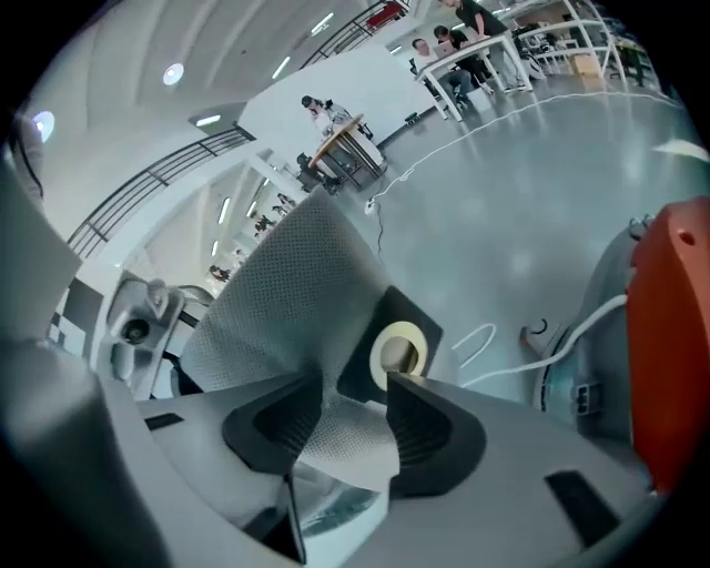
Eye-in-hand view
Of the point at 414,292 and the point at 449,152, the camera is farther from the point at 449,152.
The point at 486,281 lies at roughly 0.466 m from the camera.
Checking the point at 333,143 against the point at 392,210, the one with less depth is the point at 392,210.
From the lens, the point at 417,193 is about 1.103 m away.
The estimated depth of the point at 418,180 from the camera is 1.203 m.
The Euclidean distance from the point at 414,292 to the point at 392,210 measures 0.846 m.
